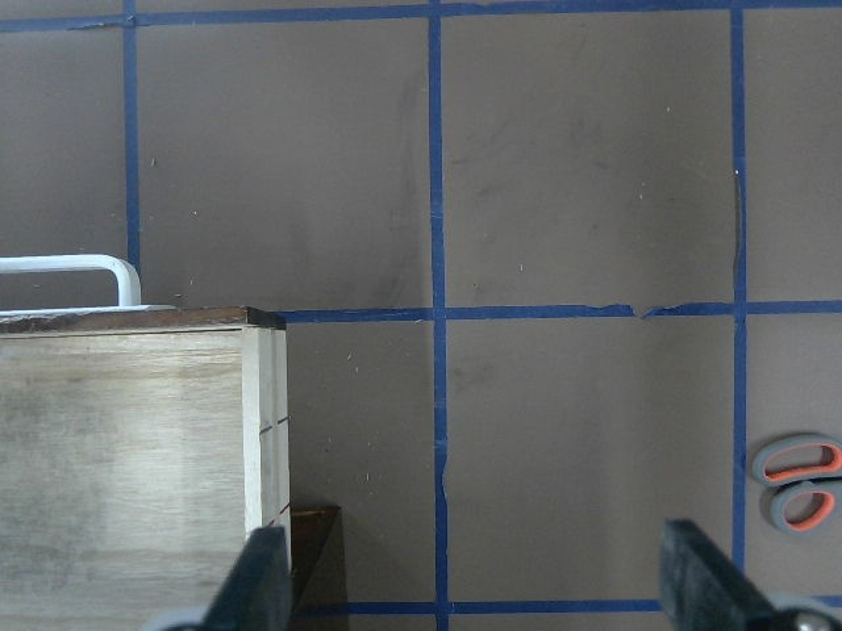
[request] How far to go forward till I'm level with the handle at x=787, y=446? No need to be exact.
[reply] 13 in
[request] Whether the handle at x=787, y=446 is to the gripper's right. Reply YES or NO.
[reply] YES
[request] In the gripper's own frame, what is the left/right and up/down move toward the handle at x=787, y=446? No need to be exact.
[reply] right by 11 in, down by 3 in
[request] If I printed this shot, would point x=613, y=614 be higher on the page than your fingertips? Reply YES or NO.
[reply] NO
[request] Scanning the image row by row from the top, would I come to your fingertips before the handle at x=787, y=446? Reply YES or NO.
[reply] NO
